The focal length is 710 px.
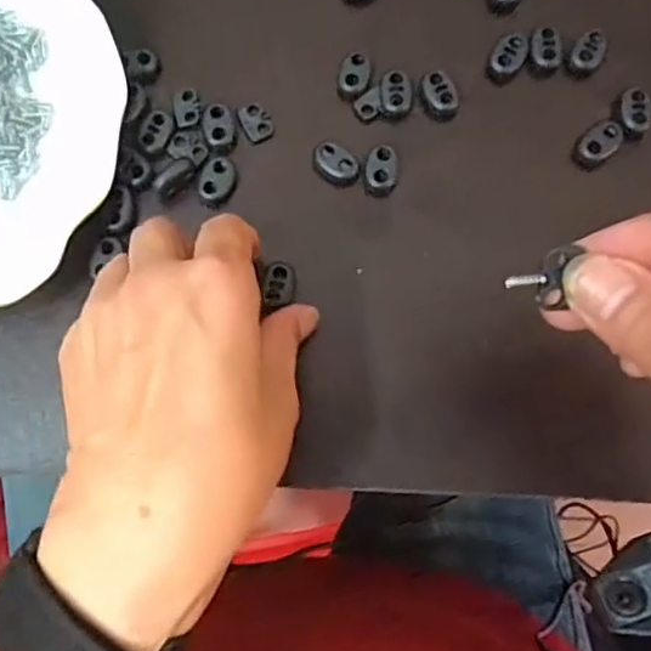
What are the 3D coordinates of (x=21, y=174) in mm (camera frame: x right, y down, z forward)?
(-133, -66, 303)

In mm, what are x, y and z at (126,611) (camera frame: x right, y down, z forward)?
(-52, 75, 187)

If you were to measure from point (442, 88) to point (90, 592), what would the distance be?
24.4 cm

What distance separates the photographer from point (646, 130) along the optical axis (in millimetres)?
316

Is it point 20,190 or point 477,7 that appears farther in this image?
point 477,7

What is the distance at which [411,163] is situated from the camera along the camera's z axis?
318mm

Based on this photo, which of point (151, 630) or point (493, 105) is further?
point (493, 105)

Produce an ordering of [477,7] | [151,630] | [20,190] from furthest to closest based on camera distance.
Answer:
1. [477,7]
2. [20,190]
3. [151,630]

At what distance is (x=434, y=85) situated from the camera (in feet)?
1.033

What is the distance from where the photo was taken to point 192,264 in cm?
21.6

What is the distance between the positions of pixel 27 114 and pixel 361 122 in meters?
0.148

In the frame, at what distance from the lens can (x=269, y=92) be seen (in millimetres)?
321

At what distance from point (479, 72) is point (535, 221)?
0.249ft

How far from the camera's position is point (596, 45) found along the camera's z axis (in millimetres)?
319

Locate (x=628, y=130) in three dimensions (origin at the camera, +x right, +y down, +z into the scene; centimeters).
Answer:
(13.2, -8.5, 31.5)

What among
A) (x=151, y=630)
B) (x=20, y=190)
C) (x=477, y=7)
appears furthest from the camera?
(x=477, y=7)

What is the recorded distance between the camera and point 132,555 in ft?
0.621

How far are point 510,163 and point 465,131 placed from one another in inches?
0.96

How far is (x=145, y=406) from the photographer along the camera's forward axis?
202 millimetres

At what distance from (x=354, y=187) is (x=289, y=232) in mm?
35

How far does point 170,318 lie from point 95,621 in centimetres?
8.4

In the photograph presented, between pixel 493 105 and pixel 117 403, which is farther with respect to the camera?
pixel 493 105

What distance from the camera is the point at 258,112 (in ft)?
1.033
